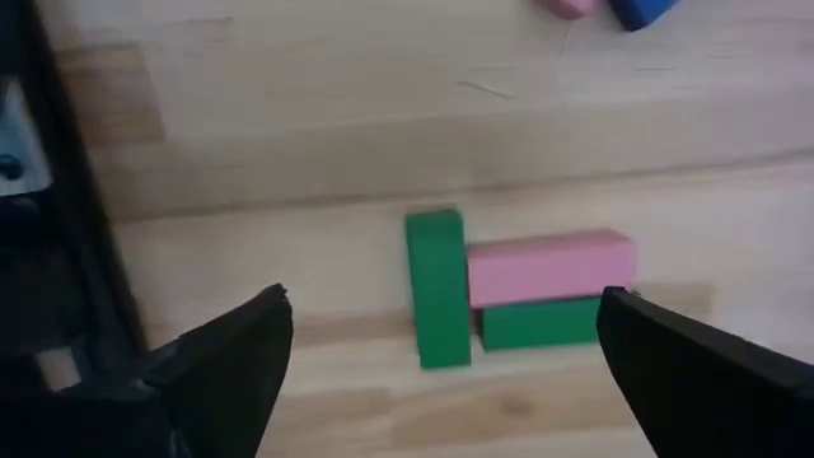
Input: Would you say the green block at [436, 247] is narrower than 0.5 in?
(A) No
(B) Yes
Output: (A) No
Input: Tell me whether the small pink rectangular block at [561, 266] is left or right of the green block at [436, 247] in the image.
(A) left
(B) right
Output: (B) right
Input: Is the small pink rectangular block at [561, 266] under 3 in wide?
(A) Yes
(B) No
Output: (A) Yes
